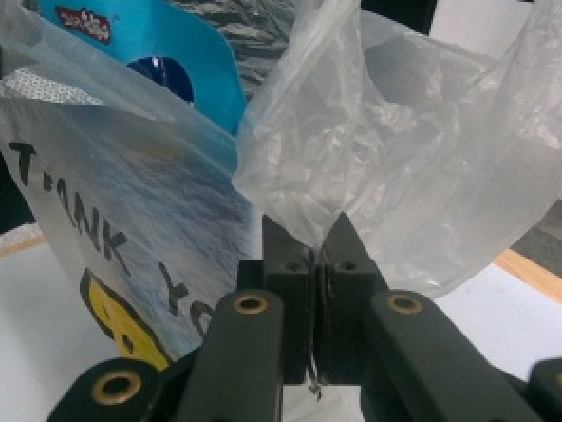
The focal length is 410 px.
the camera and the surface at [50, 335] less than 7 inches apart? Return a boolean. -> False
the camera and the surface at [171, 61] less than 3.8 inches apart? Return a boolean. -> False
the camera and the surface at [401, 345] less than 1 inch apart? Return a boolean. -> False
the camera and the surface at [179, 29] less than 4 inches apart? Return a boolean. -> False
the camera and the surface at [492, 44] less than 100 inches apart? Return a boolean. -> True
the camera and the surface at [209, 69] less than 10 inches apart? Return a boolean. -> True
